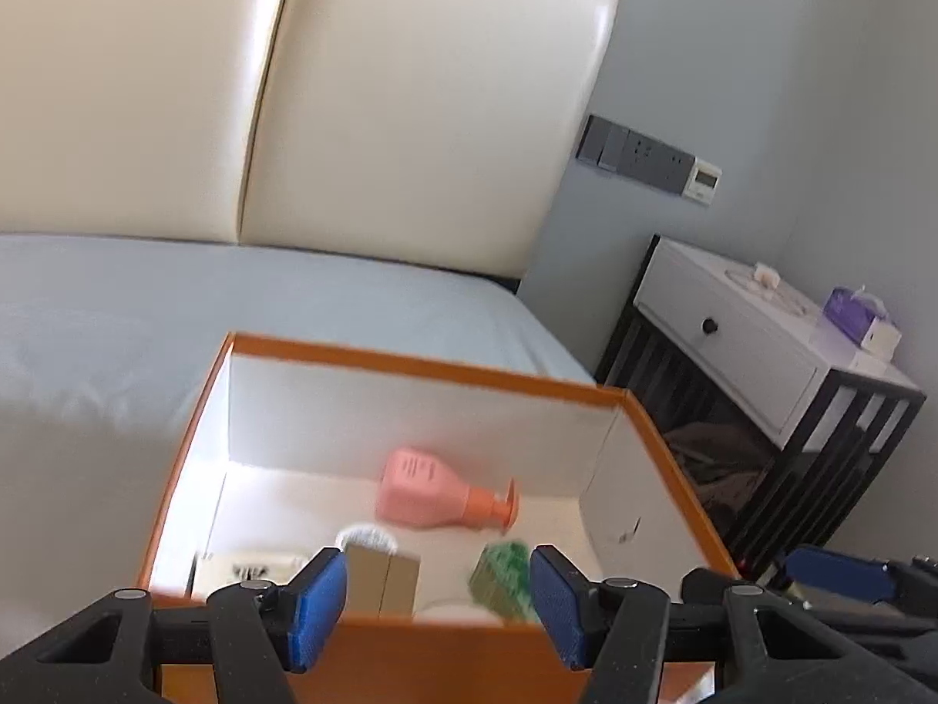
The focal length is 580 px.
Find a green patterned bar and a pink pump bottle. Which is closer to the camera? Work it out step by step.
Green patterned bar: pixel (502, 574), depth ≈ 34.8 cm
Pink pump bottle: pixel (428, 496), depth ≈ 40.5 cm
Comparison: 34.8 < 40.5
Closer: green patterned bar
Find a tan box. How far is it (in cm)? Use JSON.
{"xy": [385, 579], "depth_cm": 30.5}
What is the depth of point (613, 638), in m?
0.082
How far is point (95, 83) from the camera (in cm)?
56.0
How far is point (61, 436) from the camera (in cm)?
39.6
